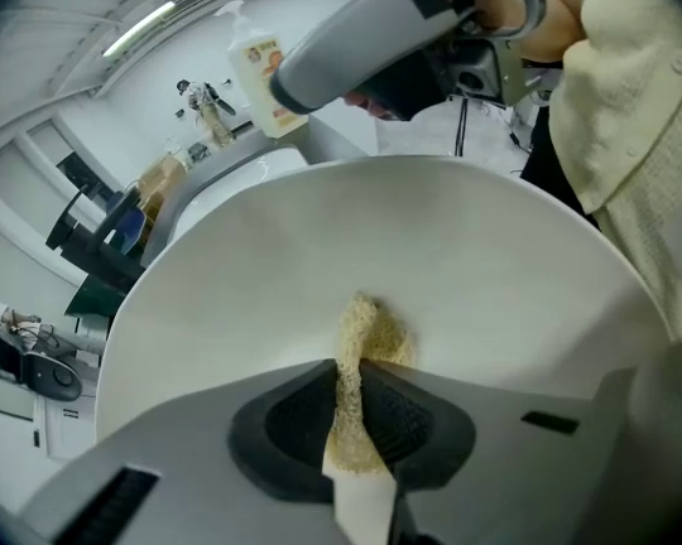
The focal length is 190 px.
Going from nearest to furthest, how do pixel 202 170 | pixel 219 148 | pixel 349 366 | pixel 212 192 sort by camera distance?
pixel 349 366 → pixel 212 192 → pixel 202 170 → pixel 219 148

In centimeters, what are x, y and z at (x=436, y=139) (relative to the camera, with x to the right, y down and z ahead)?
(92.6, -129.3, 150.8)

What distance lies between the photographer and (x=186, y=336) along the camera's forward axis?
0.111m

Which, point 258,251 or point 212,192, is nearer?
point 258,251

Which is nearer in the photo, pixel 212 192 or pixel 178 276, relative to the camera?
pixel 178 276

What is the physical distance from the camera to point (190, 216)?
34.5cm

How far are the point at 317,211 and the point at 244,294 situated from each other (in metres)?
0.077

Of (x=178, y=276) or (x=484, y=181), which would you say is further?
(x=178, y=276)

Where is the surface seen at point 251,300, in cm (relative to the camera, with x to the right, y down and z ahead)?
(-6.4, 2.1, 13.0)

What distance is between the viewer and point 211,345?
12.2 centimetres

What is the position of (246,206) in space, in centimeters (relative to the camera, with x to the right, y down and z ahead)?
(-5.4, -3.8, 10.0)

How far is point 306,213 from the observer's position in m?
0.107

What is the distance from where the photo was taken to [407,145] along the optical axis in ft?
4.979

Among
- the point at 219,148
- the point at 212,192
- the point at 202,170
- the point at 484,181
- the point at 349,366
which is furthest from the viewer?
the point at 219,148

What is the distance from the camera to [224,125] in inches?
110.74

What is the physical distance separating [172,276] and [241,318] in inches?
2.20

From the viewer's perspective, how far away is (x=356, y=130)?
139.8 centimetres

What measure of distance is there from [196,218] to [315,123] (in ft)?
1.105

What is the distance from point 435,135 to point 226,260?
7.242ft

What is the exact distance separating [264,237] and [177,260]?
0.056 metres

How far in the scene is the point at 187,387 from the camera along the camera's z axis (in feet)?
0.350

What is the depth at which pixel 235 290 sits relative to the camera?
0.123 metres

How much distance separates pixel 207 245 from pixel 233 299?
0.139 feet
